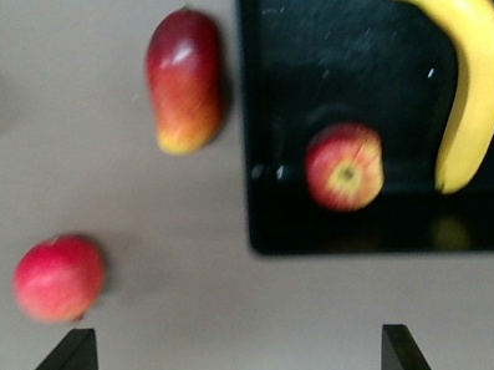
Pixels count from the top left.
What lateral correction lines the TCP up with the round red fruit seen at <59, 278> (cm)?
18.4 centimetres to the left
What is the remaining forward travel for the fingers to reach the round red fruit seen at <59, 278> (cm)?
about 26.5 centimetres
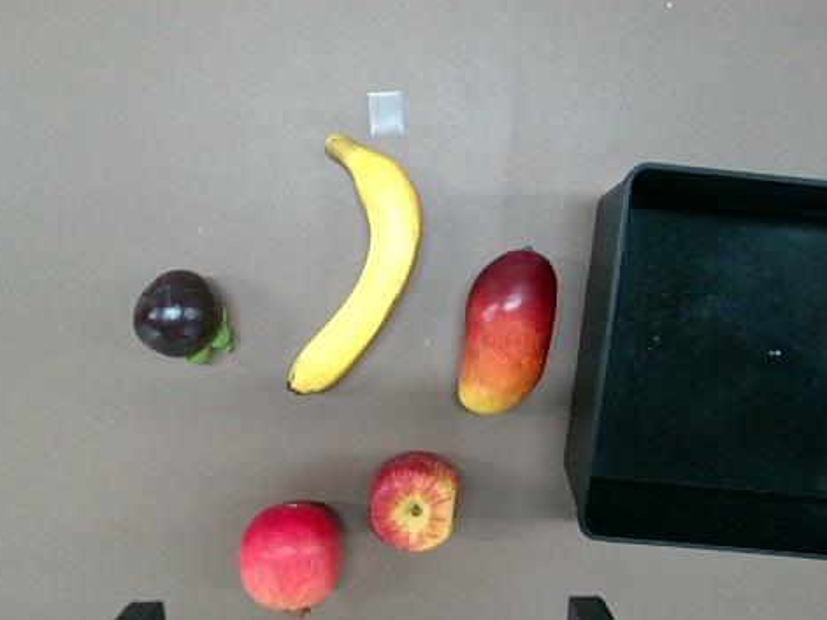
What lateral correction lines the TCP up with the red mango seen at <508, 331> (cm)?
7.3 centimetres to the right
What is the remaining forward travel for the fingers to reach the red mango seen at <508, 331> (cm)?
about 30.6 centimetres
